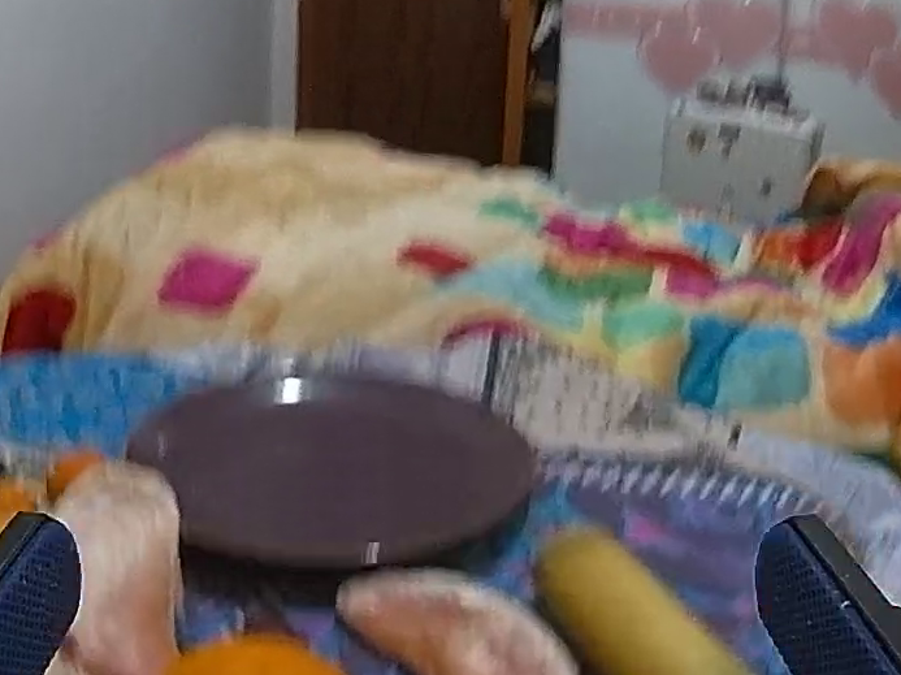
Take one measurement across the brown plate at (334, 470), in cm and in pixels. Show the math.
Real span ≈ 17.7 cm
Edges: (160, 472), (536, 472)
Span in the image = 536 - 160 = 376 px
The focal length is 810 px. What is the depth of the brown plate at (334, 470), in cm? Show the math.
Distance = focal length × real span / span in the image = 810 × 17.7 / 376 = 38.1 cm
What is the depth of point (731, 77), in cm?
200.4
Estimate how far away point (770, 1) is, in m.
1.912
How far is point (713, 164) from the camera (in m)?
1.750
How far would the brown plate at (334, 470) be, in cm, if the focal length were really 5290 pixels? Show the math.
Distance = focal length × real span / span in the image = 5290 × 17.7 / 376 = 249.0 cm
